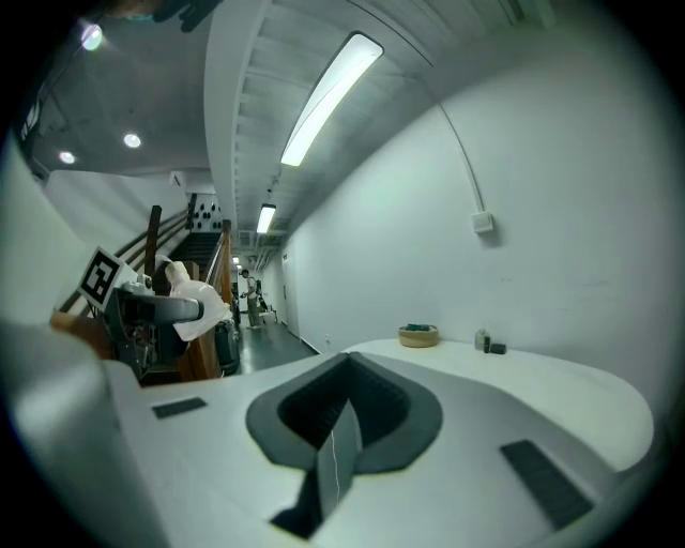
Question: Next: pixel column 285, row 197 or pixel column 231, row 364, which is closer to the camera?
Answer: pixel column 231, row 364

Question: how about pixel column 301, row 228, is it farther than 520 cm from the camera
Answer: no

Question: Give me the range from the camera to pixel column 323, row 264.
Answer: 205 cm

Question: Work out how far pixel column 255, row 219 is from the camera's viewpoint.
Answer: 322 cm

Question: Measure the straight-line distance from pixel column 337, row 230 to pixel column 285, row 197.
Answer: 150 cm

